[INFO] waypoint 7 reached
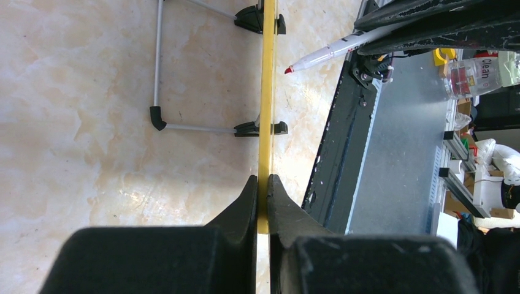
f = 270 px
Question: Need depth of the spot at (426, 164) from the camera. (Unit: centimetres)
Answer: approximately 73 cm

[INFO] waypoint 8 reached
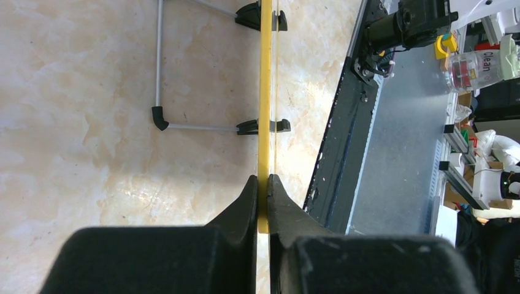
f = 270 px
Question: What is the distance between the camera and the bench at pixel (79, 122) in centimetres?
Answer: approximately 24 cm

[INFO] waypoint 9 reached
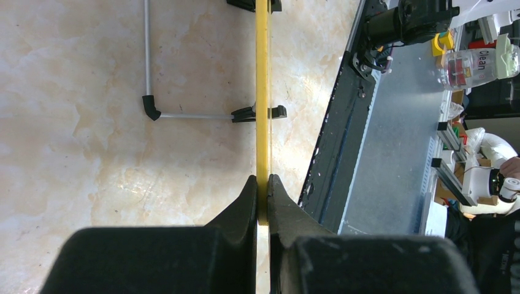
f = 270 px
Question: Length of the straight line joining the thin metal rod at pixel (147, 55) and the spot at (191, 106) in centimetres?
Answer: approximately 7 cm

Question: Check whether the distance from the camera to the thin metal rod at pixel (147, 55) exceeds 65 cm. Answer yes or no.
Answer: no

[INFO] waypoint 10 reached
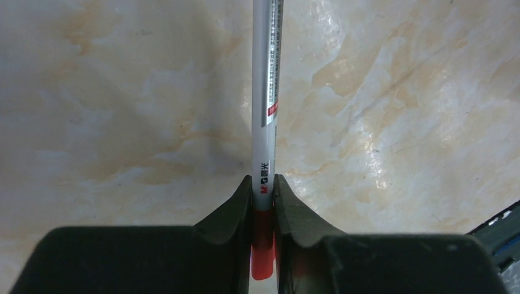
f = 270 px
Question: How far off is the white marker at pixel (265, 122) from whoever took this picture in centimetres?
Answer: approximately 10 cm

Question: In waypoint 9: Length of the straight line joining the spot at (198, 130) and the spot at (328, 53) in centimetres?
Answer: approximately 29 cm

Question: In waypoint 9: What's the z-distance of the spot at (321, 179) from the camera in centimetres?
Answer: approximately 45 cm

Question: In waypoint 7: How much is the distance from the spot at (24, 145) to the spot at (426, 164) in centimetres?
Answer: approximately 83 cm

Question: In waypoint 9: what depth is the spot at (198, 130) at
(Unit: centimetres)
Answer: approximately 30 cm

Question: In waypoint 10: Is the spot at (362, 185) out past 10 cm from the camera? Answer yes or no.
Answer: yes

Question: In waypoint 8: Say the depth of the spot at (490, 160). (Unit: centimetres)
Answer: approximately 105 cm

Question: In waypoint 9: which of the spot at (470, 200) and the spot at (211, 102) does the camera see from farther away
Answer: the spot at (470, 200)

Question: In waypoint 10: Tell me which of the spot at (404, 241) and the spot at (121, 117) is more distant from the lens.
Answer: the spot at (121, 117)

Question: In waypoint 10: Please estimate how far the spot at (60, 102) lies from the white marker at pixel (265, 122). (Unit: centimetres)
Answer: approximately 9 cm

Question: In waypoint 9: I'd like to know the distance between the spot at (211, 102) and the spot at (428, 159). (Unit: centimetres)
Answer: approximately 74 cm

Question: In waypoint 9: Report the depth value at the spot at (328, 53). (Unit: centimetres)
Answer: approximately 46 cm

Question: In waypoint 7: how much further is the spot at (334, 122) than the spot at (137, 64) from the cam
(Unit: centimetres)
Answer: approximately 21 cm

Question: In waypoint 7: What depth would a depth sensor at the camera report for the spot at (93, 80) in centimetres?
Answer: approximately 24 cm

